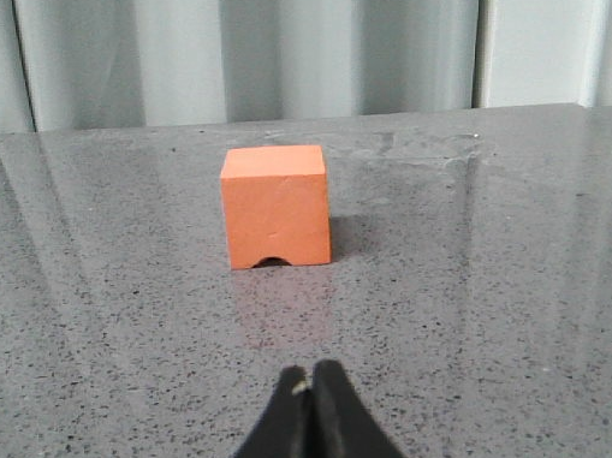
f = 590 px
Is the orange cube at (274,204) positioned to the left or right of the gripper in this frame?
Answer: left
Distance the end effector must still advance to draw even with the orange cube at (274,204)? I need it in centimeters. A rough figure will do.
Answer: 24
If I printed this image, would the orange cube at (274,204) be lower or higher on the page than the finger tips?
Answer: higher
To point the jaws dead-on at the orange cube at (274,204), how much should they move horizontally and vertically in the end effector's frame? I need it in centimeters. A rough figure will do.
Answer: 2 left; 3 down
